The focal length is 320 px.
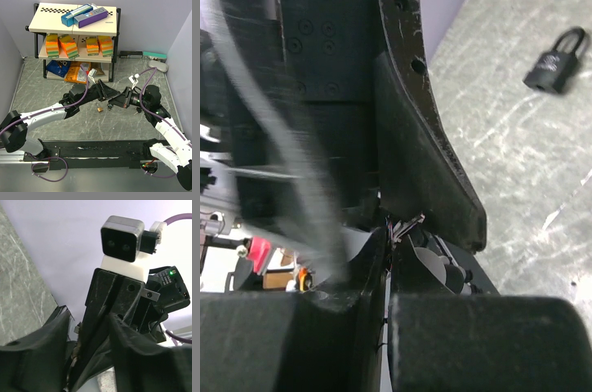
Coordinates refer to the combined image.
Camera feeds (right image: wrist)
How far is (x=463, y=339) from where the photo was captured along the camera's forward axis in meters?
0.031

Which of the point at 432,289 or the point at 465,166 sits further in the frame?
the point at 465,166

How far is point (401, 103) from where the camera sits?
0.123 m

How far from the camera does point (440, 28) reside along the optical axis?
0.740m

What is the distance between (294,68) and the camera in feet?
0.446

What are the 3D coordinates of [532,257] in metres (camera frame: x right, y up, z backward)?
(0.167, -0.075, -0.387)

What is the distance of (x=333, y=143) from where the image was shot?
5.84 inches

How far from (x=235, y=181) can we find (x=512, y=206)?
37.8 cm

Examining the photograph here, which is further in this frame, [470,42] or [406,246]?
[470,42]

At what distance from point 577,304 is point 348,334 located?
0.353 metres

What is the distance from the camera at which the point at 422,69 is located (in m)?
0.135

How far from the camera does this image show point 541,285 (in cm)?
36.7

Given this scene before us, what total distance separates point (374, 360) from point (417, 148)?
72 millimetres

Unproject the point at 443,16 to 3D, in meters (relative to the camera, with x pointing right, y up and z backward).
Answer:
(0.108, 0.412, -0.728)

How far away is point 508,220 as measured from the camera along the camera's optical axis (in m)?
0.432

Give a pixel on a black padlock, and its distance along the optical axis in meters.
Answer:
(557, 68), 0.405 meters

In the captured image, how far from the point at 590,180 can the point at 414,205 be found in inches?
12.22

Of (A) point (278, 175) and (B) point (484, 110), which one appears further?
(B) point (484, 110)
